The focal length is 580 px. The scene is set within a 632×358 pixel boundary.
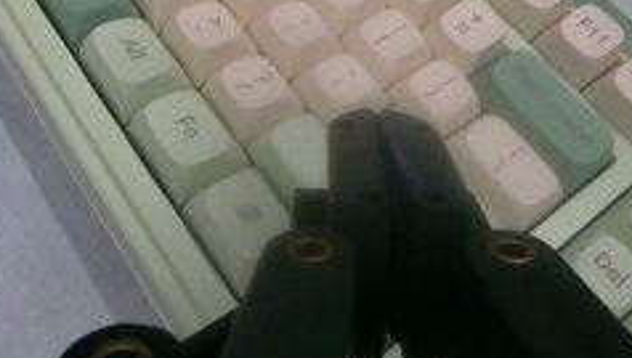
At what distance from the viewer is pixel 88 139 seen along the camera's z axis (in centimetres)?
12.5

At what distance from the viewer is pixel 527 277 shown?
67 millimetres

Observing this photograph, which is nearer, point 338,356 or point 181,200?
point 338,356

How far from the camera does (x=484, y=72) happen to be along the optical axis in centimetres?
14.0

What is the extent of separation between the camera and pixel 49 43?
0.13 metres

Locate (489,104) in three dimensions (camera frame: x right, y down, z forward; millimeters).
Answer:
(42, -18, 139)

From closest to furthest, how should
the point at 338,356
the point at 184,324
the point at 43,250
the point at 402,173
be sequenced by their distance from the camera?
the point at 338,356 < the point at 402,173 < the point at 184,324 < the point at 43,250

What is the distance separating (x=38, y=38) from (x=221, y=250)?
0.07 meters

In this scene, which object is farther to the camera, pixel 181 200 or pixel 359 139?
pixel 181 200

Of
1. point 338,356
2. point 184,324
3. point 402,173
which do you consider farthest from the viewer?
point 184,324

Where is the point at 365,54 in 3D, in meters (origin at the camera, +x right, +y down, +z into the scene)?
(0.012, -0.031, 0.141)

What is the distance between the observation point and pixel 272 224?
0.12 metres

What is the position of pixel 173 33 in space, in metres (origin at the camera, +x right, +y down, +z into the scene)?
(-0.033, -0.034, 0.134)

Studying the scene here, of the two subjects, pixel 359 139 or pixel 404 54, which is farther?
pixel 404 54

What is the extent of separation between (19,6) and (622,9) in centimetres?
16.4

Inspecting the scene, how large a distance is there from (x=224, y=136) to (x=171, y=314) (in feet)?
0.12

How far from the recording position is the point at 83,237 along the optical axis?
0.446 ft

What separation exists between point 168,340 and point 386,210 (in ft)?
0.11

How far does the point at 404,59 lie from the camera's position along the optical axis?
0.458 feet

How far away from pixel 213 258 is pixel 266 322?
0.06m

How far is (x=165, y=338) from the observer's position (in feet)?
0.21

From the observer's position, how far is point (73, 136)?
126 millimetres
